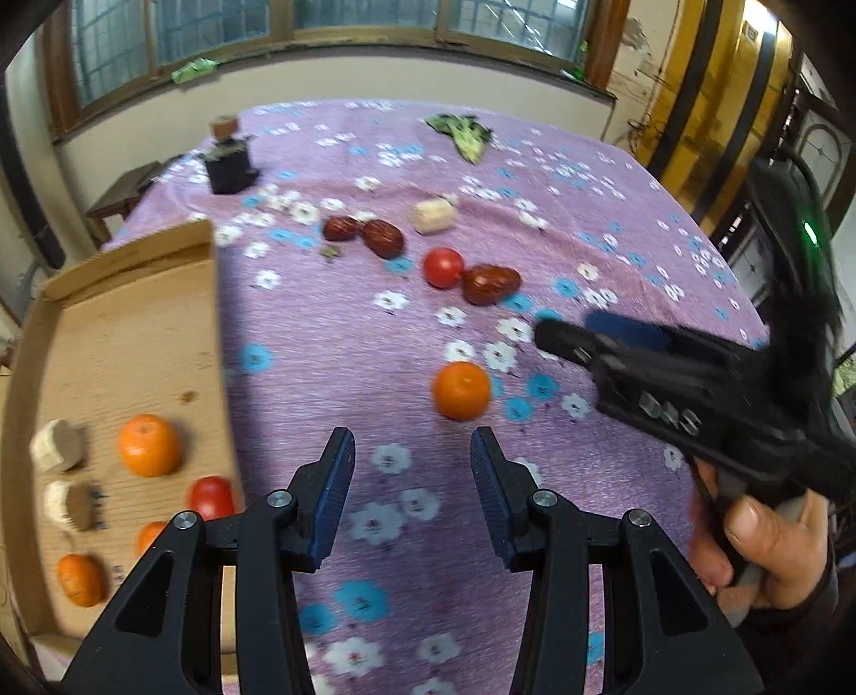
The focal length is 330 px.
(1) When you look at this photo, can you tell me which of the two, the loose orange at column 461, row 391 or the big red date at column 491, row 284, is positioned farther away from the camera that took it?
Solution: The big red date
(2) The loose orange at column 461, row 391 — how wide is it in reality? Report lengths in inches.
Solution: 1.3 inches
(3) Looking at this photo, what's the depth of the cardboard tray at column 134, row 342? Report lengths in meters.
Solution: 0.181 meters
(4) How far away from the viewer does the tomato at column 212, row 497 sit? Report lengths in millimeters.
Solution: 121 millimeters
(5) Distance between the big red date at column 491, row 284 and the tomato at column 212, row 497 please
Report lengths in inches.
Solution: 8.4 inches
